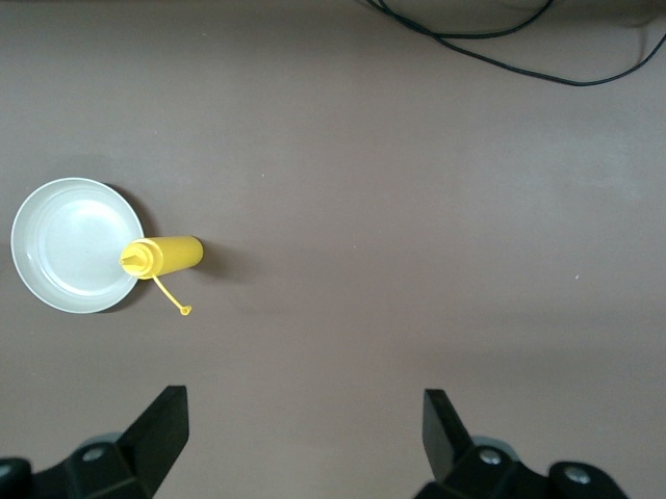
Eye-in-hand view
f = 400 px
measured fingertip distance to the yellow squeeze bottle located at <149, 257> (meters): 0.352
